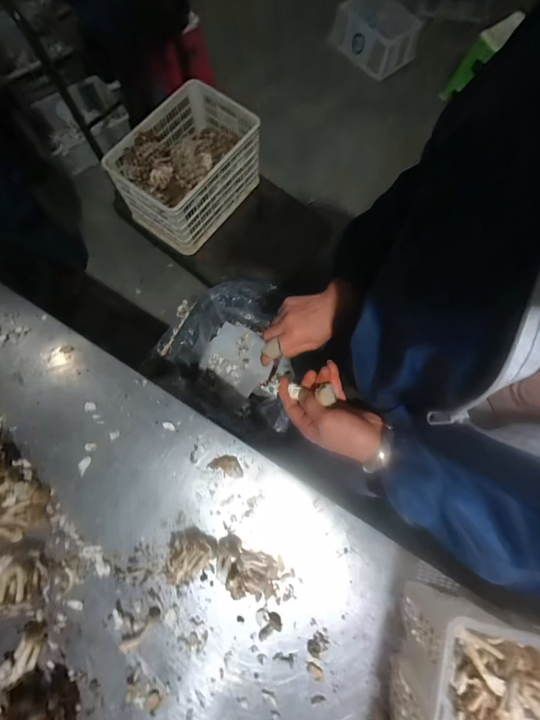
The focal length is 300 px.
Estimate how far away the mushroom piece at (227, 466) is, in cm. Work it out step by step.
Edges: (210, 462), (242, 476)
Actual size ≈ 7.0 cm
Apparent size = √((242 − 210)² + (476 − 462)²) = 35 px
Distance = focal length × actual size / apparent size = 300 × 7.0 / 35 = 60.0 cm
